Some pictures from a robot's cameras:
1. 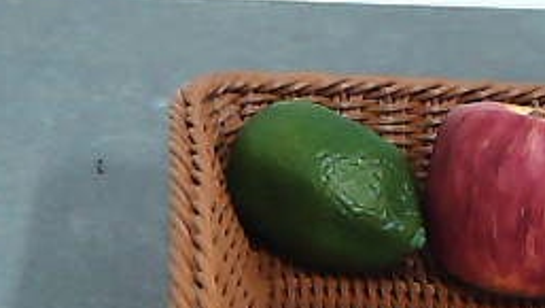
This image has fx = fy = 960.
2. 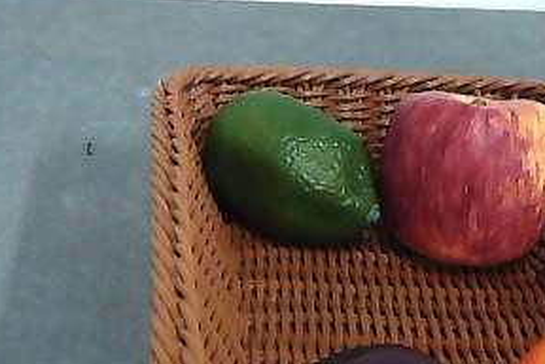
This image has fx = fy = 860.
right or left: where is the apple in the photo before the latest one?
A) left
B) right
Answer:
B) right
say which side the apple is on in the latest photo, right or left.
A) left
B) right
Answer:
B) right
